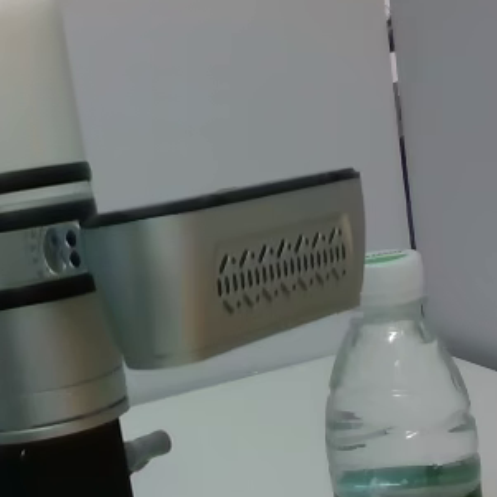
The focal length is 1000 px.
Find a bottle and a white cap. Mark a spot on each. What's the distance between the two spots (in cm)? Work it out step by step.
Bottle: pixel (402, 433), depth ≈ 38.8 cm
White cap: pixel (392, 271), depth ≈ 37.9 cm
Offset in the image plane ≈ 6.2 cm
Depth offset = 38.8 - 37.9 = 0.9 cm
Straight-line distance = √(offset in the image plane² + depth offset²) = √(6.2² + 0.9²) = 6.3 cm
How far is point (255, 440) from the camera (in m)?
0.729
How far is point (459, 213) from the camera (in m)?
0.818
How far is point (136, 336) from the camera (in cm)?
28.0
